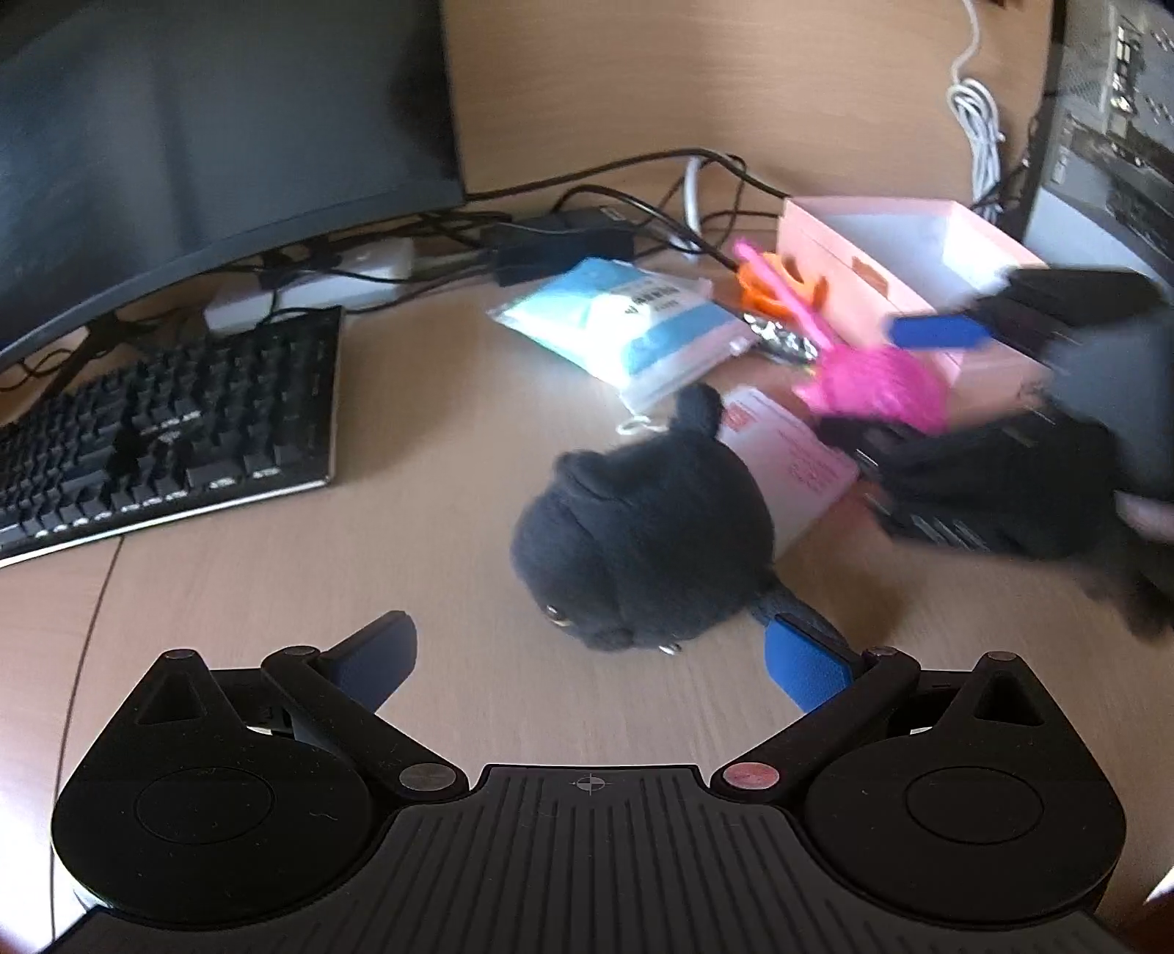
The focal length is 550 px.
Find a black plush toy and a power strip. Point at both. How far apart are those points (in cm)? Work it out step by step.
Black plush toy: pixel (646, 544), depth ≈ 15.8 cm
Power strip: pixel (355, 288), depth ≈ 35.9 cm
Gap in the image plane ≈ 24.9 cm
Depth gap = 35.9 − 15.8 = 20.1 cm
Distance = √(gap in the image plane² + depth gap²) = √(24.9² + 20.1²) = 32.0 cm
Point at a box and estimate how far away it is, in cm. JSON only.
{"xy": [910, 250], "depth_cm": 38.3}
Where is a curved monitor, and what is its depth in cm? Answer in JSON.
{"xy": [184, 133], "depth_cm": 20.4}
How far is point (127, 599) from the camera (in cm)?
20.6
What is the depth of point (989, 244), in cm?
34.1
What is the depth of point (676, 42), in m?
0.316
